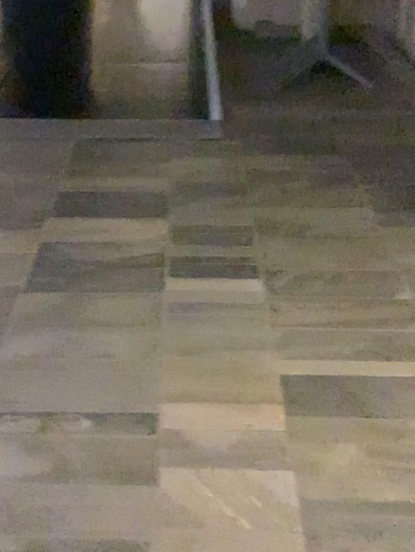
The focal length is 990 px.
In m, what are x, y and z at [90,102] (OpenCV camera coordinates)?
(-0.59, -0.87, 4.87)

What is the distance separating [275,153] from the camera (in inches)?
169

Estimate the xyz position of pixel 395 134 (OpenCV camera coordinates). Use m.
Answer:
(0.86, -0.65, 4.53)

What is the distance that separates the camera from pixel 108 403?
98.5 inches

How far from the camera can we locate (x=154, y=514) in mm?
2114

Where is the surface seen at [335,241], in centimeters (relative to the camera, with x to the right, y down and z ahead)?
(44, -12, 342)

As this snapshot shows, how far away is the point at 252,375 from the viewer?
2.63 m

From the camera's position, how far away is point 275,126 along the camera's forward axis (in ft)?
15.3

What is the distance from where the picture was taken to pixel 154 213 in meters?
3.62

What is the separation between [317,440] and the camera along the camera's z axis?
237 cm

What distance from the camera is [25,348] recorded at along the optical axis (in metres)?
2.73

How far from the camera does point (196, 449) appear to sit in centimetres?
233
